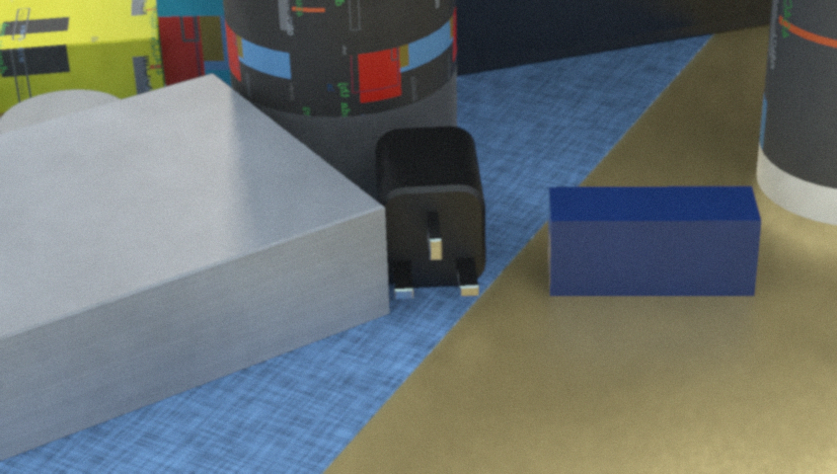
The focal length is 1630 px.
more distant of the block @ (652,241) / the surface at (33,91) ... The surface at (33,91).
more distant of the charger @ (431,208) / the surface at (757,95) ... The surface at (757,95).
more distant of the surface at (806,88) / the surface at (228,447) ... The surface at (806,88).
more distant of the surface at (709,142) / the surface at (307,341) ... The surface at (709,142).
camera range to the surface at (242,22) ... 23.5 inches.
